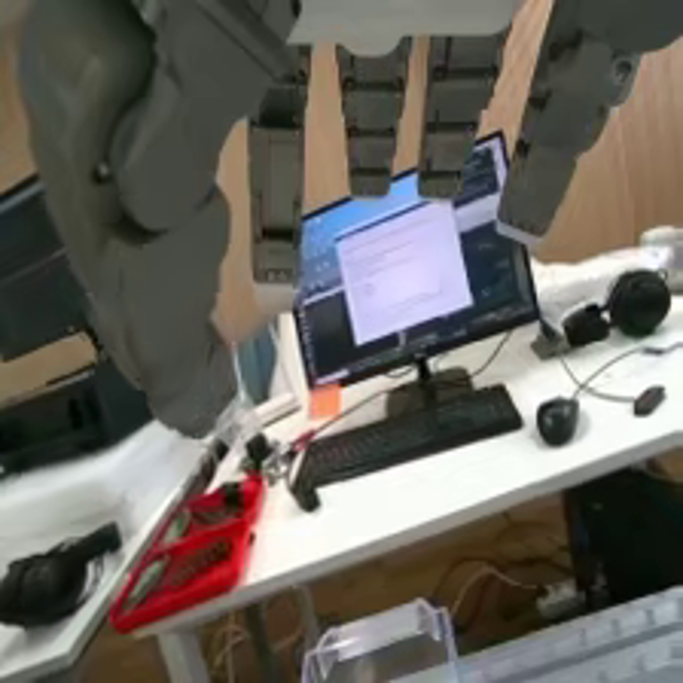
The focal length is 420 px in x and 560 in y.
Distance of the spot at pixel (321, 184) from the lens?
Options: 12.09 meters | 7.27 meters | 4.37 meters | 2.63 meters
2.63 meters

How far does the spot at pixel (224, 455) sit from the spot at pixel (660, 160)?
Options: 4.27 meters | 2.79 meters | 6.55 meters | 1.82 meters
2.79 meters

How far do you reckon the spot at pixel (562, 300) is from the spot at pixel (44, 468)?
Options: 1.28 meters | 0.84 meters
1.28 meters

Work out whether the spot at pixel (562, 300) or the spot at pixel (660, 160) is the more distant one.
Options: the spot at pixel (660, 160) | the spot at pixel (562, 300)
the spot at pixel (660, 160)

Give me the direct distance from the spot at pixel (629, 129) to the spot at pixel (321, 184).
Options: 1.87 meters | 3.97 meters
1.87 meters

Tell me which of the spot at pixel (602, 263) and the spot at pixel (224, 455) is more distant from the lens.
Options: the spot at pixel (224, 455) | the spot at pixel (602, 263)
the spot at pixel (224, 455)

